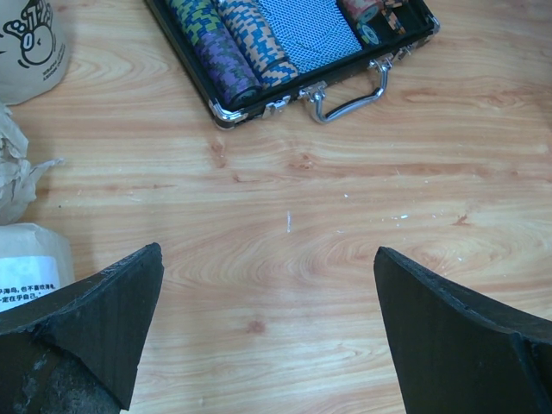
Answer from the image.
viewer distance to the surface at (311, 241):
37 centimeters.
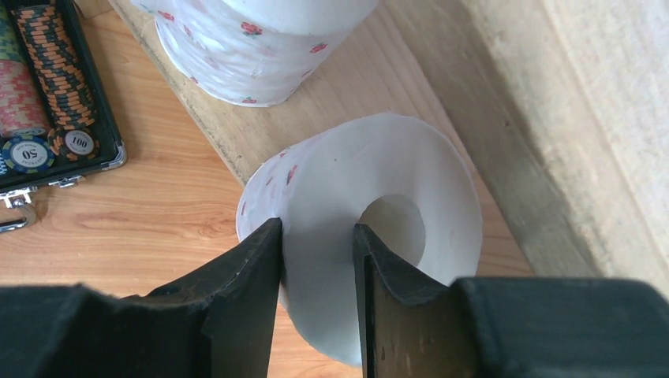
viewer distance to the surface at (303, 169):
13 centimeters.
